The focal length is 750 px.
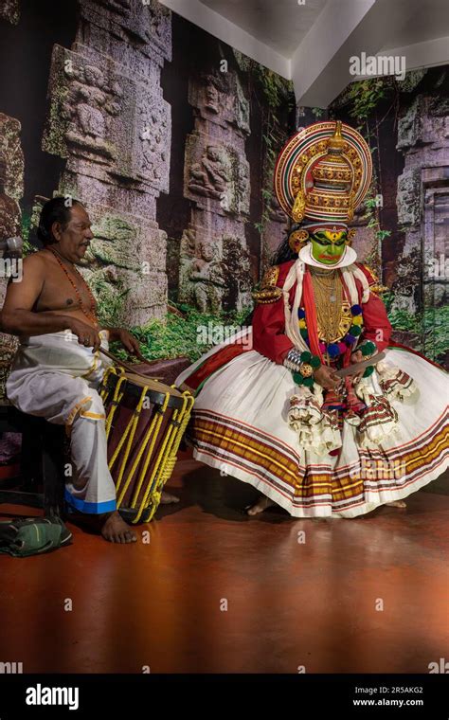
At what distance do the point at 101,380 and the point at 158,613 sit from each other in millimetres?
1488

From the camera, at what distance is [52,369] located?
145 inches

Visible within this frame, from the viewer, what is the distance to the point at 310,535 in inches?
150

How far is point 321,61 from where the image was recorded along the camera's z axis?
675 centimetres

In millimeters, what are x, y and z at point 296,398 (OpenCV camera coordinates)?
(380, 204, 3977)

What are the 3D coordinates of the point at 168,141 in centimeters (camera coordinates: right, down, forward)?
(-46, -179, 611)

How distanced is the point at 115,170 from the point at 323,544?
10.5 feet

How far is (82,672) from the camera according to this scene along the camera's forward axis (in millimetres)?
2227

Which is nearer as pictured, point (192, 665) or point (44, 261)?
point (192, 665)

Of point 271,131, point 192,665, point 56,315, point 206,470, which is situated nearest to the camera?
point 192,665

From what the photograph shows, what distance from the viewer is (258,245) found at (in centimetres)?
750

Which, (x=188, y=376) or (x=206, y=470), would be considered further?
(x=206, y=470)

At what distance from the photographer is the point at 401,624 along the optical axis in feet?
8.64

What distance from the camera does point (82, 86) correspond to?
5.12 metres

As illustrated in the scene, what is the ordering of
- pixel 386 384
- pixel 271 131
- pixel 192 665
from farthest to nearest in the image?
pixel 271 131 > pixel 386 384 > pixel 192 665

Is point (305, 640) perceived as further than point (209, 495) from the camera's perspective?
No

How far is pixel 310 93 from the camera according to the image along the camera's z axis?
7422 millimetres

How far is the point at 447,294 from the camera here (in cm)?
749

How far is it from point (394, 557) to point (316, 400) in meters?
0.94

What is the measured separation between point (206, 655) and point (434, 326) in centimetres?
576

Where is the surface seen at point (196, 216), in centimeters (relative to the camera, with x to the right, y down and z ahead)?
(-24, -125, 649)

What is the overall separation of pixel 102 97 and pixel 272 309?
222 cm

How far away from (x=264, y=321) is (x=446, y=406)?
1.14m
